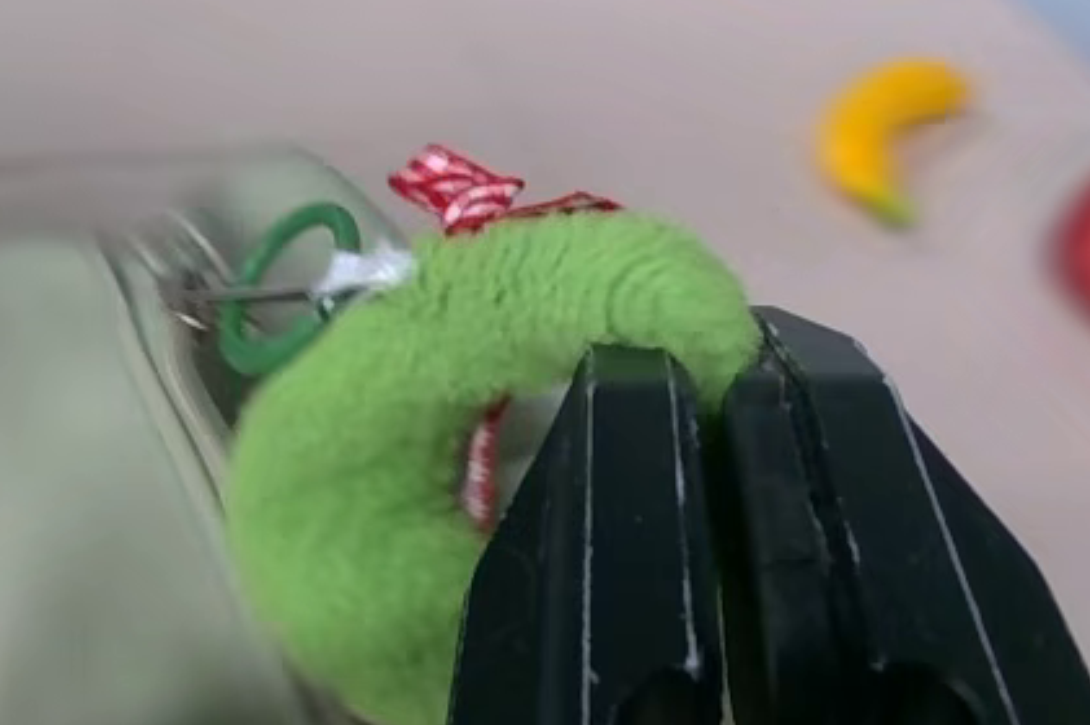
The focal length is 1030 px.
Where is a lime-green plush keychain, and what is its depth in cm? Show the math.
Location: (350, 534)
Edges: (282, 644), (637, 216)
Apparent span = sqrt((637 - 282)^2 + (644 - 216)^2) = 556 px
Real span ≈ 5.6 cm
Depth = focal length * real span / apparent span = 1030 * 5.6 / 556 = 10.4 cm
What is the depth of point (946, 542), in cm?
6.4
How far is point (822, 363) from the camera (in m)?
0.081
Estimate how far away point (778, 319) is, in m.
0.091
